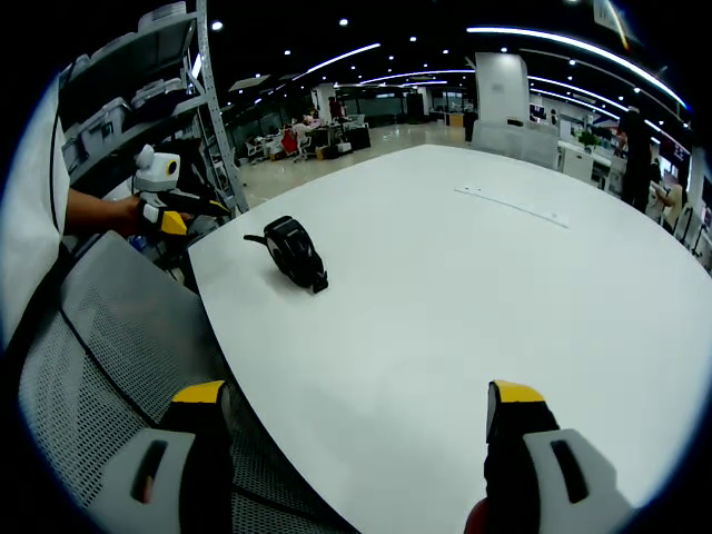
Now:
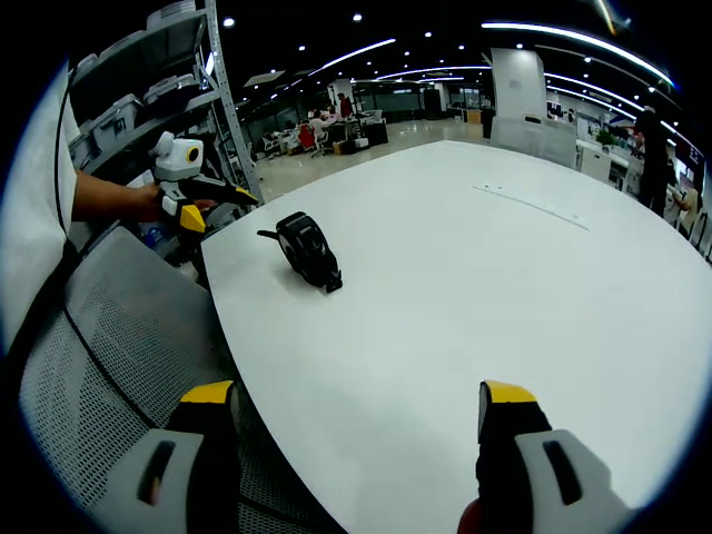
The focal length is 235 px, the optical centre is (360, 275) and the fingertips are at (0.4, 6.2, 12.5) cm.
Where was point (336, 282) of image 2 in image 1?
[322, 283]
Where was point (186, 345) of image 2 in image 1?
[178, 346]
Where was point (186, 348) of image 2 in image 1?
[178, 349]
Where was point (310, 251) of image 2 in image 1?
[297, 253]
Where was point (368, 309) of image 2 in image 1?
[354, 308]
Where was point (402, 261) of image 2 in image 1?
[385, 262]
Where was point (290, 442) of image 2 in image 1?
[286, 438]
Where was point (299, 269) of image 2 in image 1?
[287, 271]
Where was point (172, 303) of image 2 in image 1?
[163, 306]
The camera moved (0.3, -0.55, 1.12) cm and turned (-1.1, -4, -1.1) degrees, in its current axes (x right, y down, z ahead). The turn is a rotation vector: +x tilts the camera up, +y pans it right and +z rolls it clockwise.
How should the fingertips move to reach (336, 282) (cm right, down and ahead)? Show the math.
In image 1: (322, 283)
Lens distortion: small
With the camera's turn undone = (322, 283) rotated by (1.1, 4, 1.1) degrees = (339, 278)
Disparity in y = 278 − 282 = -4 px, too small to triangulate
Depth by eye ≈ 29.1 cm
Right of the camera = (x − centre x) × depth ÷ focal length = (336 − 360) × 29.1 ÷ 235 = -3.0 cm
Down from the camera = (y − centre y) × depth ÷ focal length = (282 − 275) × 29.1 ÷ 235 = 0.9 cm
Offset = (right, down, depth) − fingertips = (-3.0, 0.9, 29.1) − (0.4, 6.2, 12.5) = (-3.4, -5.3, 16.6) cm
Between the fingers? no
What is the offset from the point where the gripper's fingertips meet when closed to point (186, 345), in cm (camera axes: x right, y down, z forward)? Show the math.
In image 1: (178, 346)
Lens distortion: too large to triangulate
Depth by eye ≈ 20.4 cm
Right of the camera ≈ -19.7 cm
Down from the camera ≈ 7.9 cm
Offset = (right, down, depth) − fingertips = (-19.7, 7.9, 20.4) − (0.4, 6.2, 12.5) = (-20.1, 1.7, 7.9) cm
Between the fingers? no
